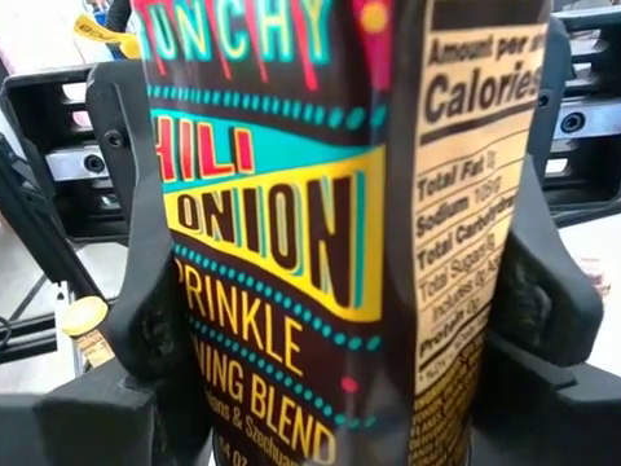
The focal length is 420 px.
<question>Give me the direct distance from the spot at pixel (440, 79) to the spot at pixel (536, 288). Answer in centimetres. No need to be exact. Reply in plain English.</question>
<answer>The spot at pixel (440, 79) and the spot at pixel (536, 288) are 4 centimetres apart.</answer>
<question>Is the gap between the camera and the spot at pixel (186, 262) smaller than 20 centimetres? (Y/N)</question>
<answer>Y</answer>
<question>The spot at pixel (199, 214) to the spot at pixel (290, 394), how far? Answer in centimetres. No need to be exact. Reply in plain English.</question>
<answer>The 3D distance between the spot at pixel (199, 214) and the spot at pixel (290, 394) comes to 3 centimetres.</answer>
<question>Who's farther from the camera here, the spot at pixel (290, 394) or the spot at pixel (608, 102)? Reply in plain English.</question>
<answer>Ranking the spot at pixel (290, 394) and the spot at pixel (608, 102) by depth, the farther comes out as the spot at pixel (608, 102).</answer>
